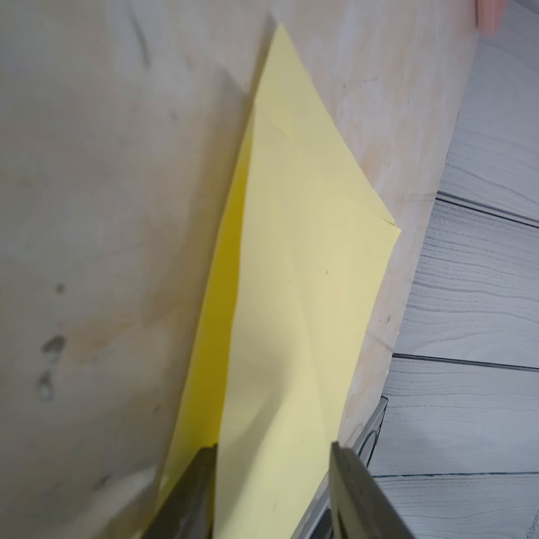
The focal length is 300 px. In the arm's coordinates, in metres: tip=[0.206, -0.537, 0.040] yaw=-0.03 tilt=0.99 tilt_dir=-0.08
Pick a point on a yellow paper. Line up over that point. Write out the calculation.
Yellow paper: pixel (307, 232)
Where the gripper would land: (229, 430)
Error right in the picture ~ 0.051 m
Error up in the picture ~ 0.050 m
Picture right, in the arm's axes = (cos(yaw), sin(yaw)) = (cos(-0.03), sin(-0.03)) = (1.000, -0.030)
Picture up, in the arm's axes = (-sin(yaw), cos(yaw)) = (0.030, 1.000)
Move = error right * picture right + error up * picture up = 0.051 * (1.000, -0.030) + 0.050 * (0.030, 1.000) = (0.052, 0.048) m
Target = tip + move = (0.206, -0.537) + (0.052, 0.048) = (0.258, -0.489) m
Length of the move = sqrt(0.052**2 + 0.048**2) = 0.071 m
Lined up already (within 0.02 m)? 0.071 >= 0.02, so no
